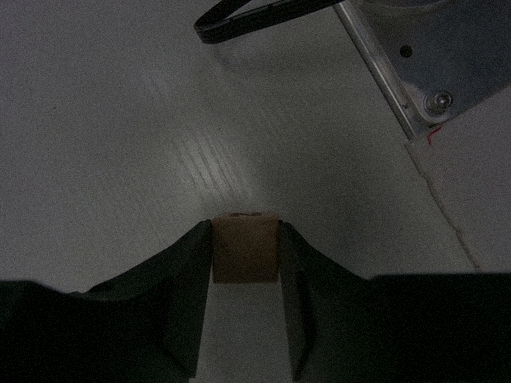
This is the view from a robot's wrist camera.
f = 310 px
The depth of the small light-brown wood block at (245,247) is 140 millimeters.
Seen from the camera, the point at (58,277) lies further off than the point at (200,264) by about 50 millimeters.
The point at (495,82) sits 154 millimeters from the camera.
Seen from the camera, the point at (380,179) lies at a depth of 164 millimeters.
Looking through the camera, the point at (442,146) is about 159 millimeters away.
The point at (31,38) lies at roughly 165 millimeters from the camera.
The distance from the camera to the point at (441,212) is 164 millimeters.
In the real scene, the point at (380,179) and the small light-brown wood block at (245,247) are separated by 81 millimeters, point to point.
